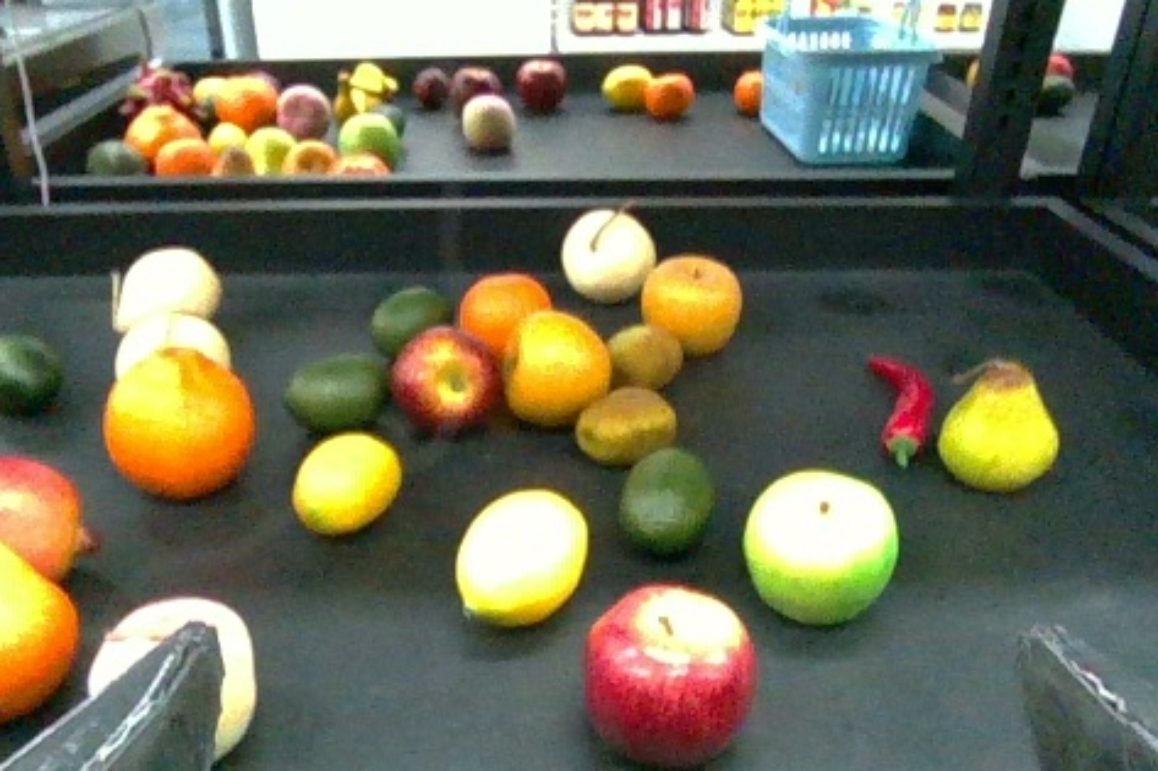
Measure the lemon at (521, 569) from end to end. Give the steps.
True size ≈ 8.3 cm
Edges: (521, 490), (521, 625)
Apparent size = 625 − 490 = 135 px
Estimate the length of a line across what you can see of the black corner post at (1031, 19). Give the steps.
True size ≈ 7.3 cm
Edges: (991, 10), (1056, 26)
Apparent size = √((1056 − 991)² + (26 − 10)²) = 67 px
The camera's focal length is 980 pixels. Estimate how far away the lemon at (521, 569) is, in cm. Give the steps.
Depth = focal length × true size / apparent size = 980 × 8.3 / 135 = 60.3 cm
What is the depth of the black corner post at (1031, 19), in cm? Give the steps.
Depth = focal length × true size / apparent size = 980 × 7.3 / 67 = 106.8 cm
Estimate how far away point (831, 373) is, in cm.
83.4
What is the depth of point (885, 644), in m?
0.548
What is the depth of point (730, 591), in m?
0.587
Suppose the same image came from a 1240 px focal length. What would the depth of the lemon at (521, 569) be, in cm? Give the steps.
Depth = focal length × true size / apparent size = 1240 × 8.3 / 135 = 76.2 cm
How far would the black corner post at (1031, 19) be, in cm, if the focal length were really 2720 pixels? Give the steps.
Depth = focal length × true size / apparent size = 2720 × 7.3 / 67 = 296.4 cm
